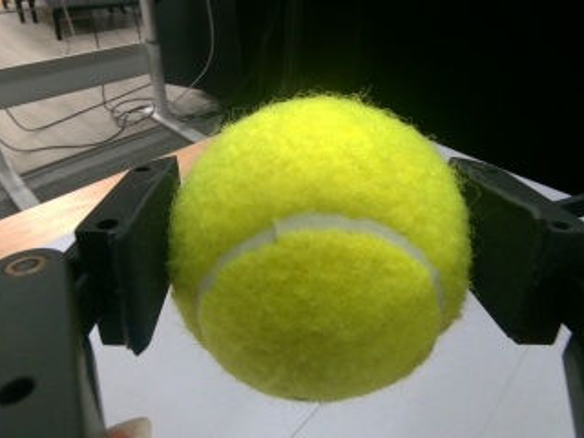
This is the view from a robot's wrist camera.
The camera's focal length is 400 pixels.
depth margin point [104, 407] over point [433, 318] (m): 0.2
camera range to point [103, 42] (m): 3.0
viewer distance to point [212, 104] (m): 2.3
